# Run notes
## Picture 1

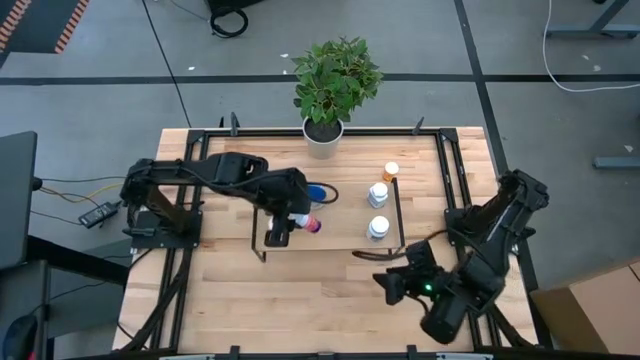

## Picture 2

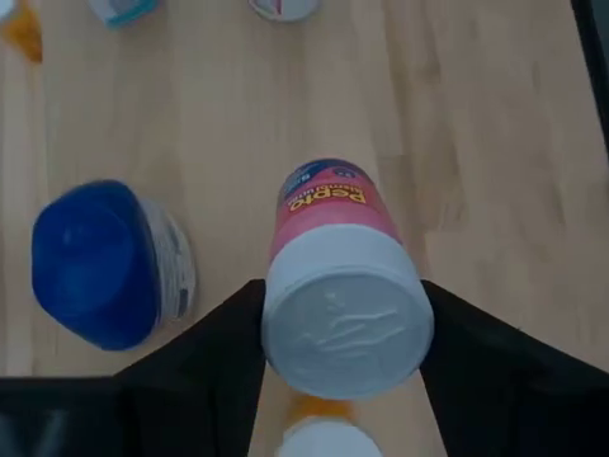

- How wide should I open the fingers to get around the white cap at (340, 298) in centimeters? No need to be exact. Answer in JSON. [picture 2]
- {"result_cm": 4}
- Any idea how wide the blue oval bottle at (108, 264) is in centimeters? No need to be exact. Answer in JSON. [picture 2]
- {"result_cm": 6}
